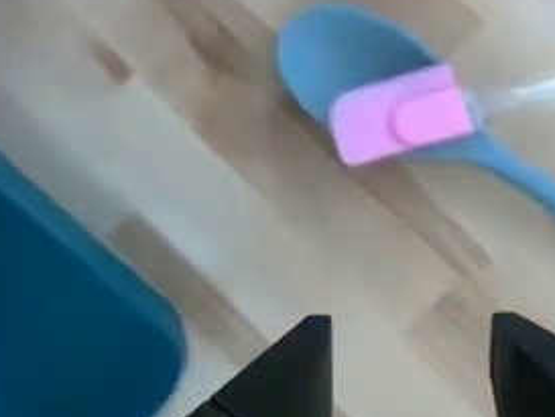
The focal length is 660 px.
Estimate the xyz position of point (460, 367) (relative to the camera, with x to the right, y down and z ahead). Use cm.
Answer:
(8.7, 7.6, 30.6)

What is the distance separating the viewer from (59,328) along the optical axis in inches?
12.19

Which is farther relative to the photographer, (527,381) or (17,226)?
(17,226)

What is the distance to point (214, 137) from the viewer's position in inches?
12.24

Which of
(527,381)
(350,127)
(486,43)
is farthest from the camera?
(486,43)

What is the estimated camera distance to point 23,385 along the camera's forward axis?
31.0 centimetres

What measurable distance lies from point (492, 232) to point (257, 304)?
4.58 inches

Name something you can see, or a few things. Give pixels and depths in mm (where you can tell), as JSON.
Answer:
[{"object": "clear handle", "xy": [482, 94]}, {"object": "blue spoon", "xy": [529, 180], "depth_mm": 293}]

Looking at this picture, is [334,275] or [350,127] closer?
[350,127]

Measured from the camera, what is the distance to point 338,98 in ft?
0.92

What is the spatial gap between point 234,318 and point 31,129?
0.12 metres

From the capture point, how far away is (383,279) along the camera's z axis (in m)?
0.31

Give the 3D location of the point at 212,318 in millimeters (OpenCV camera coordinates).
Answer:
(-29, 51, 311)

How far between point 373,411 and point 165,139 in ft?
0.52

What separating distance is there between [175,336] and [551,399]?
24.3 cm

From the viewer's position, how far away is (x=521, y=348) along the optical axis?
86 millimetres

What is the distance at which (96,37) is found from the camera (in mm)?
313

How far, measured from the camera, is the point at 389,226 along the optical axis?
1.011 ft
